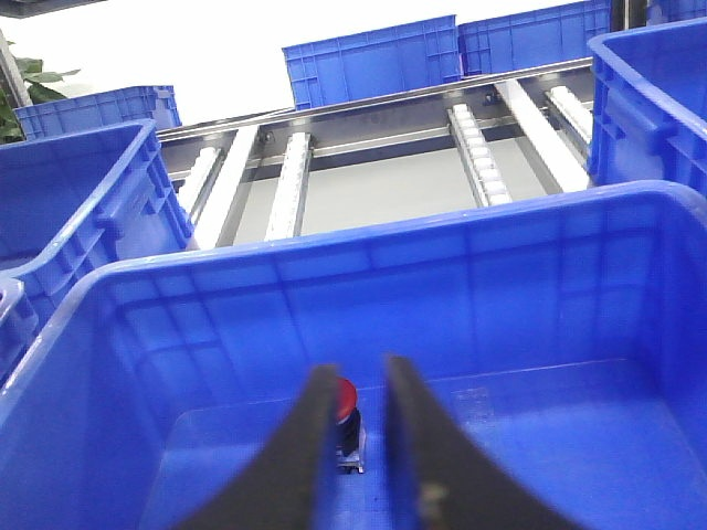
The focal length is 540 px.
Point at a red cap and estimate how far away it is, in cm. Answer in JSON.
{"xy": [347, 391], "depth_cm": 38.2}
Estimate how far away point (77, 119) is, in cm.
174.8
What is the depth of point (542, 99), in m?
0.999
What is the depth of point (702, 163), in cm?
43.4
